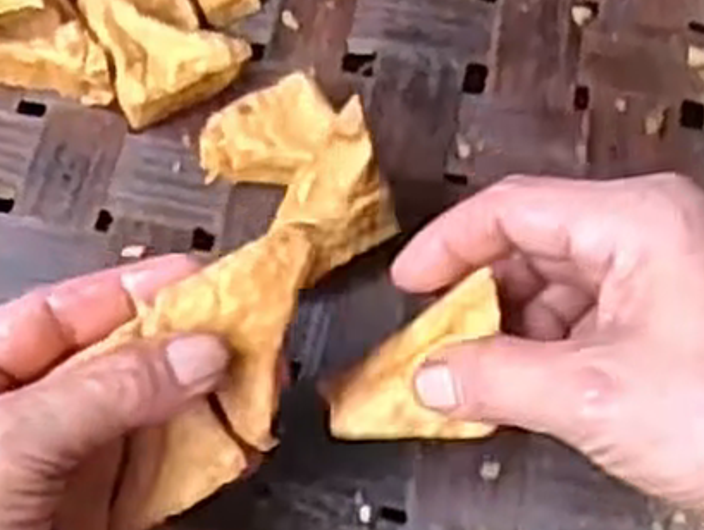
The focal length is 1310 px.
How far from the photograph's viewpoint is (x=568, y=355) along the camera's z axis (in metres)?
0.350

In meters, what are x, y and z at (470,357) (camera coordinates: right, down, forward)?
(0.033, 0.025, 0.367)

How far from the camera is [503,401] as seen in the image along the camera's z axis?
1.175 ft

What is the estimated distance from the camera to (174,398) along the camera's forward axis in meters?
0.358

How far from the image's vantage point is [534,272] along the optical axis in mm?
409

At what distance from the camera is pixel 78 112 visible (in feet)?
1.680

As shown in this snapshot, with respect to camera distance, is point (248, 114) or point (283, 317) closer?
point (283, 317)

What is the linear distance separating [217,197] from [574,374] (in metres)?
0.199

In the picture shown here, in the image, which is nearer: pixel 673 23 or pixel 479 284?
pixel 479 284

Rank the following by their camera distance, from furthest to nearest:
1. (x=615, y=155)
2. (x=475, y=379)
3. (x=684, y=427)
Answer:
1. (x=615, y=155)
2. (x=475, y=379)
3. (x=684, y=427)

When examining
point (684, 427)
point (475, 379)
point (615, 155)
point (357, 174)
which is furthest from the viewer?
point (615, 155)

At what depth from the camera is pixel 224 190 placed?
50.2cm

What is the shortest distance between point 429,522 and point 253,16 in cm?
21.5

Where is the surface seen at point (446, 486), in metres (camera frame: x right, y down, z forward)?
(0.032, 0.076, 0.456)

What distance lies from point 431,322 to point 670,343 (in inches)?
3.56

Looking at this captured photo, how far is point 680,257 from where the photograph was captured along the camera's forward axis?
0.343m

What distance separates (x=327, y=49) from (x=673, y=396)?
0.798 ft

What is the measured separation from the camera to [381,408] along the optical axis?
0.400 meters

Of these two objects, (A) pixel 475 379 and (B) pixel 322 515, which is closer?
(A) pixel 475 379

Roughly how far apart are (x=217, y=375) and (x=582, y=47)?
0.766 feet

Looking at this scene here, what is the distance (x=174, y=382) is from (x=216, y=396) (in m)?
0.024

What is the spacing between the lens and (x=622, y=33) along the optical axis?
0.524m

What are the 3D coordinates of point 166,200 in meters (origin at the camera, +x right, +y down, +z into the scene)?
(-0.071, -0.025, 0.500)
